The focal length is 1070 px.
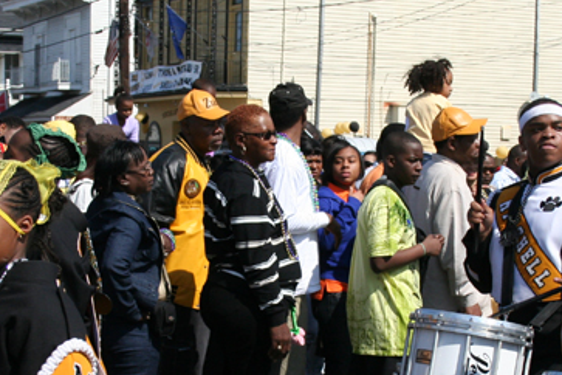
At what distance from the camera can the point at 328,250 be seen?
792cm

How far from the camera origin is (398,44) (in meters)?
39.4

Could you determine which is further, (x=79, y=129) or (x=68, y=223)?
(x=79, y=129)

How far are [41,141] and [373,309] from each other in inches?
85.2

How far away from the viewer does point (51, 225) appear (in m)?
4.93

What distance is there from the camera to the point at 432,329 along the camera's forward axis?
4431 mm

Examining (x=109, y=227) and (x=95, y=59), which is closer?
(x=109, y=227)

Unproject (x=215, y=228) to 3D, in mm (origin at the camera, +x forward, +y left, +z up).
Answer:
(5776, 349, -222)

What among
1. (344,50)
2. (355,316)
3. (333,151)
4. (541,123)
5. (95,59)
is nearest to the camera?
(541,123)

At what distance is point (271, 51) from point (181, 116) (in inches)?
1244

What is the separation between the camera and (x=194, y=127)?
21.7ft

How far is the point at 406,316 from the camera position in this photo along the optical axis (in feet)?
20.6

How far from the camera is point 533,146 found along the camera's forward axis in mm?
5006

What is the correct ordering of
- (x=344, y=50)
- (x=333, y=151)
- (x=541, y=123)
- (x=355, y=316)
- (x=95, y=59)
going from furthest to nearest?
1. (x=95, y=59)
2. (x=344, y=50)
3. (x=333, y=151)
4. (x=355, y=316)
5. (x=541, y=123)

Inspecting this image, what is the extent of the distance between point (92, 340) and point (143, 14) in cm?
4259

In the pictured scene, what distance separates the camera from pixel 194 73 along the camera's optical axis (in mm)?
38350

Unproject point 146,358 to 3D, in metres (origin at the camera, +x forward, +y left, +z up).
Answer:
(5.82, 0.73, -0.93)

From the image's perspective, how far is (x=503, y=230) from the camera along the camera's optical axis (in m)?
5.09

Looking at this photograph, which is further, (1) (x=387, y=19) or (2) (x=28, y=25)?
(2) (x=28, y=25)

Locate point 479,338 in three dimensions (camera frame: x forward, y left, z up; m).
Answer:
(4.34, -0.81, -0.62)

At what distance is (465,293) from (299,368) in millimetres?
1153

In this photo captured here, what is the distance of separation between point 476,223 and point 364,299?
1.39 metres

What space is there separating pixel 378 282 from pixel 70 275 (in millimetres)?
2196
